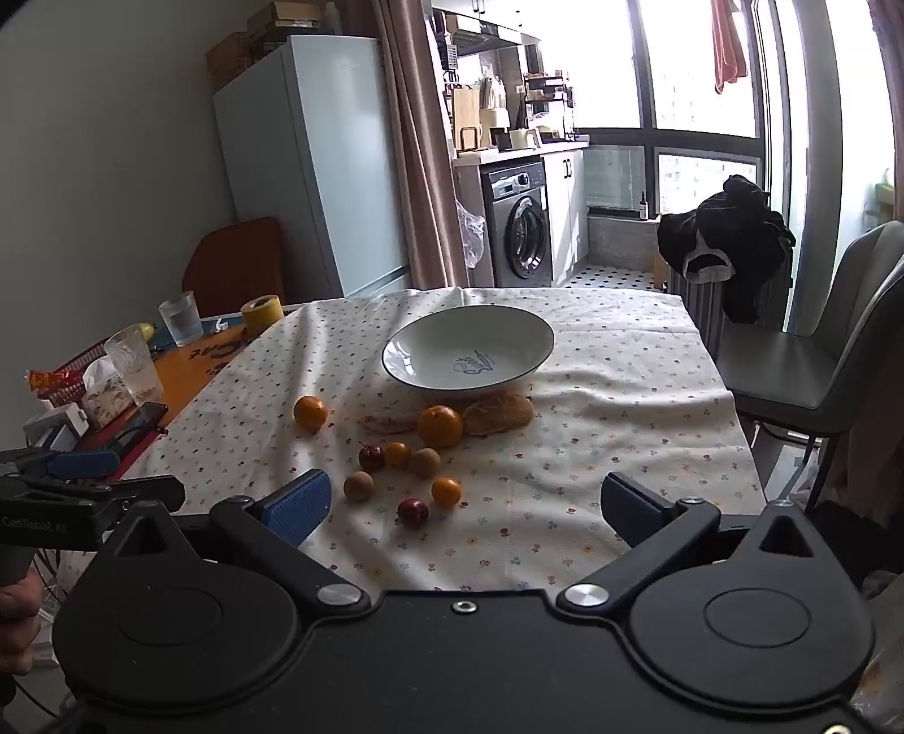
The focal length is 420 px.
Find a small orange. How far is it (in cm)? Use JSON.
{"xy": [440, 427], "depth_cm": 39.3}
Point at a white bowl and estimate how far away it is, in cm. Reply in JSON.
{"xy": [469, 350], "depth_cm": 55.2}
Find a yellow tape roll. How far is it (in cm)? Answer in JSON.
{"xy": [261, 311], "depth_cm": 72.0}
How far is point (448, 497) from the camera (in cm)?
33.5
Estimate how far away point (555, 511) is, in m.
0.321
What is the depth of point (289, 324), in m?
0.720
